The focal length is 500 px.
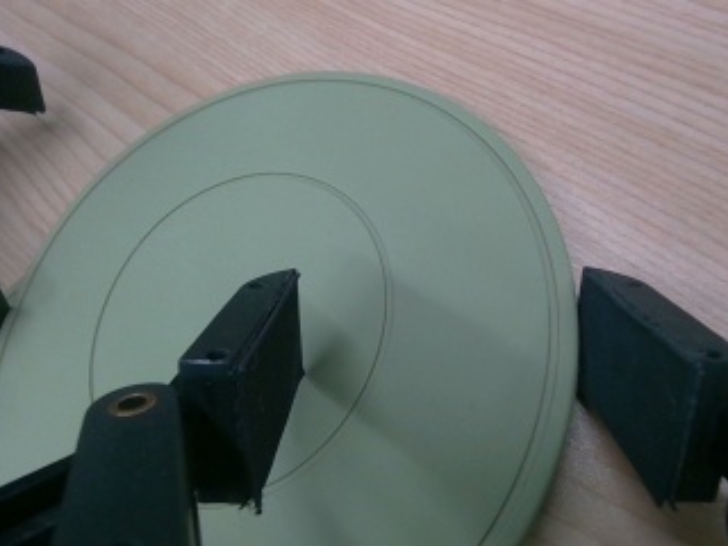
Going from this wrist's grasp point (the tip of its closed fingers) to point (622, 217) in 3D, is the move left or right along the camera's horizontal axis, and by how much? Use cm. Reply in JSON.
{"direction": "right", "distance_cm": 4.5}

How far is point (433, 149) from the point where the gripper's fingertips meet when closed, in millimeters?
35

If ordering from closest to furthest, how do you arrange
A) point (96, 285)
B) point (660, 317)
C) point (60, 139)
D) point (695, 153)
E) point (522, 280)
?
point (660, 317) < point (522, 280) < point (695, 153) < point (96, 285) < point (60, 139)

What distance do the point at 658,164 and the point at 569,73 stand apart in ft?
0.121

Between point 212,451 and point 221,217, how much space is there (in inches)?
2.92

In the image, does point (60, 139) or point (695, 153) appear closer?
point (695, 153)

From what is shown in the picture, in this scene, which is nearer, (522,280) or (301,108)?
(522,280)

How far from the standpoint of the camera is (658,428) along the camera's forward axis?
6.7cm

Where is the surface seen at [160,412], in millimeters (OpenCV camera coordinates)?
(-26, 18, 65)

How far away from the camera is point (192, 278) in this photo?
125 mm

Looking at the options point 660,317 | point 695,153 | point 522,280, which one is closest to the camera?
point 660,317

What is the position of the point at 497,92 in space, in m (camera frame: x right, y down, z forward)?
(0.038, -0.052, 0.139)

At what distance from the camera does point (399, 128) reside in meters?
0.121

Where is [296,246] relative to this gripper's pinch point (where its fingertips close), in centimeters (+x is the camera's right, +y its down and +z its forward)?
(-3.2, -1.2, 0.3)

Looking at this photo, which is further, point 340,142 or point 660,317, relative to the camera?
point 340,142

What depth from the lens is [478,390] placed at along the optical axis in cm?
8.6

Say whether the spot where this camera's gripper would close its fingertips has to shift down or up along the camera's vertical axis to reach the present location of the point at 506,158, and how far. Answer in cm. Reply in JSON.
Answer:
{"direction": "up", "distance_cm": 3.1}

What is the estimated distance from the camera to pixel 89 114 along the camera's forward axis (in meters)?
0.208

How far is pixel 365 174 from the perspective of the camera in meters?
0.116

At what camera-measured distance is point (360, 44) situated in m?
0.166

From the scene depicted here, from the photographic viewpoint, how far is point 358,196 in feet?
0.371

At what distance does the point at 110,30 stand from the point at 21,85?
0.046 metres

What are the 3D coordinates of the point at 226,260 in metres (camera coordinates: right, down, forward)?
(-0.033, -0.003, 0.122)

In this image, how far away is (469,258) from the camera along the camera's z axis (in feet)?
0.315

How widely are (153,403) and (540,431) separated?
6.0 cm

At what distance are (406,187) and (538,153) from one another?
4.3cm
